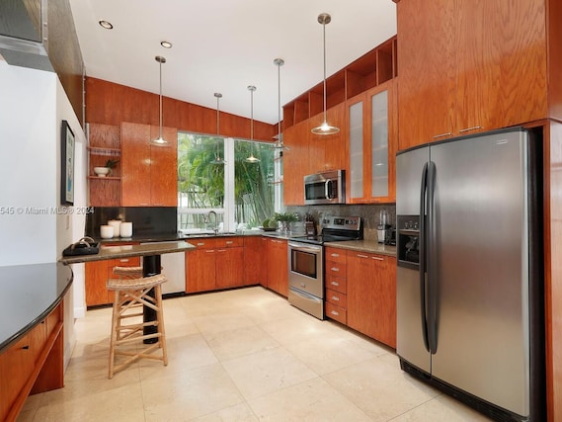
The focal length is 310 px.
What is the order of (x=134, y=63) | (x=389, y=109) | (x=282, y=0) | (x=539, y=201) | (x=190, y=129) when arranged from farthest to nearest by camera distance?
(x=190, y=129) > (x=134, y=63) > (x=389, y=109) > (x=282, y=0) > (x=539, y=201)

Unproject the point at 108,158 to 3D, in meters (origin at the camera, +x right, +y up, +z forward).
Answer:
(-2.49, 0.75, 4.44)

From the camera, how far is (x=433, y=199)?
2.00 meters

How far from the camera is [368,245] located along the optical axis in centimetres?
309

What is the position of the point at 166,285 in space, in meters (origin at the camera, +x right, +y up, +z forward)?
(-1.61, -1.04, 4.31)

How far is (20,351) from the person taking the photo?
1.24m

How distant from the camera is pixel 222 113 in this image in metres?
5.21

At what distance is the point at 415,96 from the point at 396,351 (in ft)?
6.72

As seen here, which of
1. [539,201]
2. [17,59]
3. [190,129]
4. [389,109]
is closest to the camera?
[539,201]

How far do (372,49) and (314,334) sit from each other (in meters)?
3.00

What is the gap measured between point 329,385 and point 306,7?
3.02 metres

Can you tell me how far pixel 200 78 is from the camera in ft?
13.4

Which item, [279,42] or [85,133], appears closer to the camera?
[279,42]

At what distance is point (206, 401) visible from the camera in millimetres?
2029

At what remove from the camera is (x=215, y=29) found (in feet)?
9.82

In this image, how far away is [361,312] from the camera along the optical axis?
2934 mm

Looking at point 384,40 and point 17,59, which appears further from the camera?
point 384,40

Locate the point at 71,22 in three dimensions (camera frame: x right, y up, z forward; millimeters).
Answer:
(-2020, 1822, 2979)

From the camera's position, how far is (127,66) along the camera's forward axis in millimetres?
3917

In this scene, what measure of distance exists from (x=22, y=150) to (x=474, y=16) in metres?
3.15

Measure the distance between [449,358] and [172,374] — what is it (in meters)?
2.00

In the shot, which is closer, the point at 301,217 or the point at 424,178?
the point at 424,178

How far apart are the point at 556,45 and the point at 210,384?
3024mm
